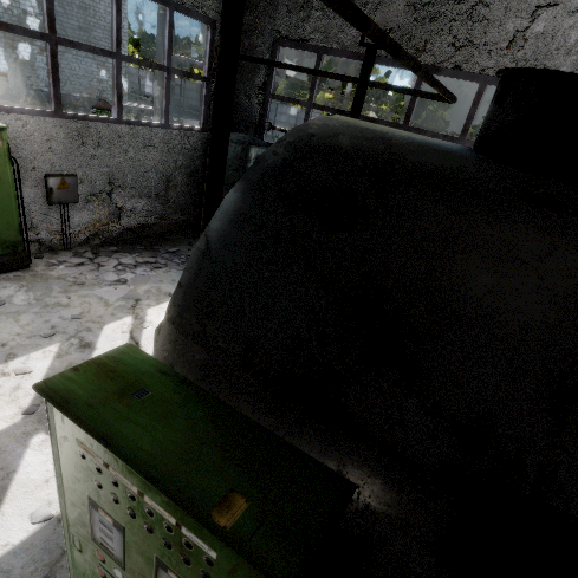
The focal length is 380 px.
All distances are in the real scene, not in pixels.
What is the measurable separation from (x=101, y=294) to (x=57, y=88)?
3858 millimetres

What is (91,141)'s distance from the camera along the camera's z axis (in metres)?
8.15

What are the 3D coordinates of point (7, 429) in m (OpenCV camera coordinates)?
(-3.13, 1.58, 4.13)

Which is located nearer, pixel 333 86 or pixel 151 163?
pixel 151 163

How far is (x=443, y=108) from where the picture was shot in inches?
1609

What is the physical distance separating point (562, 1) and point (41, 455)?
35.4 feet

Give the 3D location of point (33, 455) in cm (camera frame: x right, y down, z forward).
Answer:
(-270, 178, 390)

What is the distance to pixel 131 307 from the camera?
6887mm

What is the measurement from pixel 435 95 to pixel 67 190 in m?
7.77

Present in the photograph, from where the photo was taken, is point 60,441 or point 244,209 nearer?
point 60,441

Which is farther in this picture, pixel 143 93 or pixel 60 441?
pixel 143 93

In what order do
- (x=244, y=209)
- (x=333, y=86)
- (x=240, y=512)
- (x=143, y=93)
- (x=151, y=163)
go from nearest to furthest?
(x=240, y=512) < (x=244, y=209) < (x=151, y=163) < (x=333, y=86) < (x=143, y=93)

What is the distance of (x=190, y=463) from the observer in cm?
142

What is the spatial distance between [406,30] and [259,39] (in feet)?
12.6

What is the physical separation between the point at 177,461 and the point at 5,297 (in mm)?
6598

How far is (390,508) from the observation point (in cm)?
161

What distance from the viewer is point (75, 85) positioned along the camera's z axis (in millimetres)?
30304

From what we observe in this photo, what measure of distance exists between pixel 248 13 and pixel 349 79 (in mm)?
3705

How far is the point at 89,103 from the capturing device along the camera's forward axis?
2713cm

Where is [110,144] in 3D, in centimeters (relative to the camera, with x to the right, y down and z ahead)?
(-386, -306, 853)

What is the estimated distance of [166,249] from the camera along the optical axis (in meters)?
9.57

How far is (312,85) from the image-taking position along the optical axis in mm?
10008

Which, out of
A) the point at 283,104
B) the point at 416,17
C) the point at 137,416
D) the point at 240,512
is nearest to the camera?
the point at 240,512
